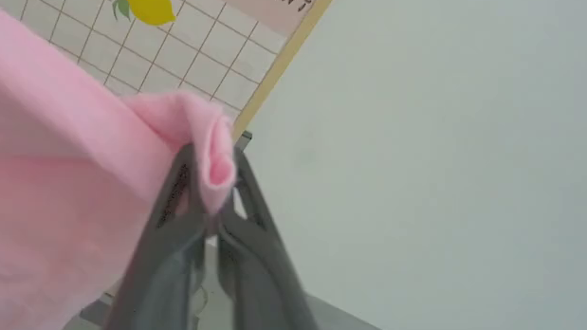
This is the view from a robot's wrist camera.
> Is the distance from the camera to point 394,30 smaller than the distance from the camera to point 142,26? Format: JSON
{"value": false}
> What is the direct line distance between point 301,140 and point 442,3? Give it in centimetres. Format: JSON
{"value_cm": 33}
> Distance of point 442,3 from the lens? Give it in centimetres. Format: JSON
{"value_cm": 78}
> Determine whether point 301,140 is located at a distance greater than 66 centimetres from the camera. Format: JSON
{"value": true}
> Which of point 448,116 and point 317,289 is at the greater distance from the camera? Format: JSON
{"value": "point 317,289"}
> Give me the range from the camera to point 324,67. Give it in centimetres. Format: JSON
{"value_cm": 83}
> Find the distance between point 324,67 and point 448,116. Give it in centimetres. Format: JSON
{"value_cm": 24}
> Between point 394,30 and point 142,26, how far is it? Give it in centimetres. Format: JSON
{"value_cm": 42}
